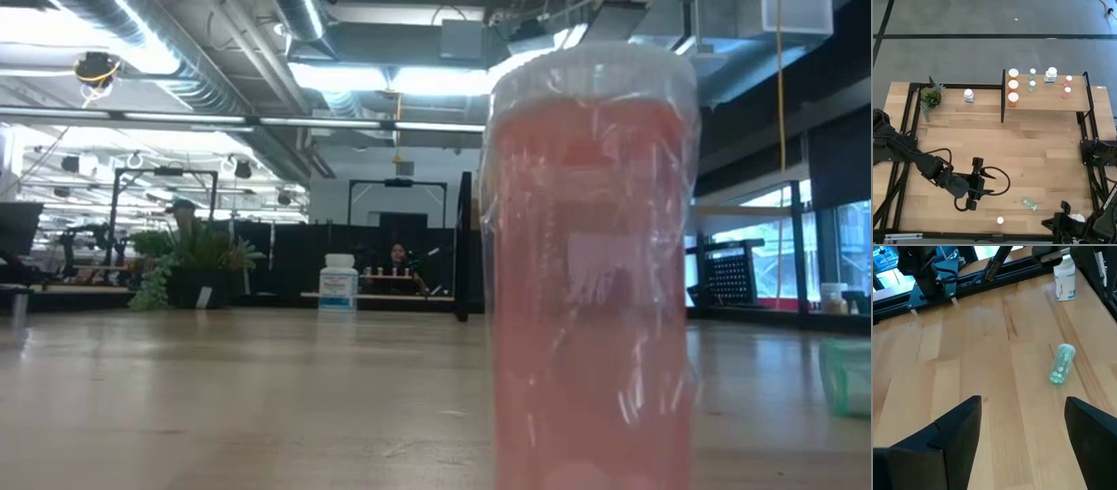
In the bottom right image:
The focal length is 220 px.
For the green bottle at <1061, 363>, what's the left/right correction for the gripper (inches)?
right 2.9

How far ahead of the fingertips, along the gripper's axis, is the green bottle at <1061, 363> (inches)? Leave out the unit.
8.4

